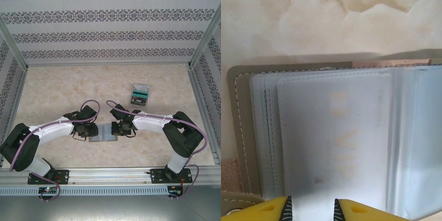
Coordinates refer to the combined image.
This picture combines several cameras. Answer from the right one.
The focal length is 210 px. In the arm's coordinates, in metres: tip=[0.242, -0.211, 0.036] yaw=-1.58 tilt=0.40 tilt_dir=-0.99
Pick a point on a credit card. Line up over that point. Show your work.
Credit card: pixel (342, 135)
Going straight down, the gripper lands at: (304, 194)
Offset right in the picture: about 0.019 m
Offset up in the picture: about 0.029 m
Picture right, in the arm's axes = (cos(yaw), sin(yaw)) = (cos(-1.58), sin(-1.58)) = (-0.009, -1.000)
Picture up, in the arm's axes = (-sin(yaw), cos(yaw)) = (1.000, -0.009)
Move = offset right * picture right + offset up * picture up = 0.019 * (-0.009, -1.000) + 0.029 * (1.000, -0.009) = (0.029, -0.019) m
New position = tip + move = (0.242, -0.211) + (0.029, -0.019) = (0.271, -0.230) m
Length of the move = sqrt(0.029^2 + (-0.019)^2) = 0.035 m
Lined up before moving (within 0.02 m)? 0.035 >= 0.02, so no
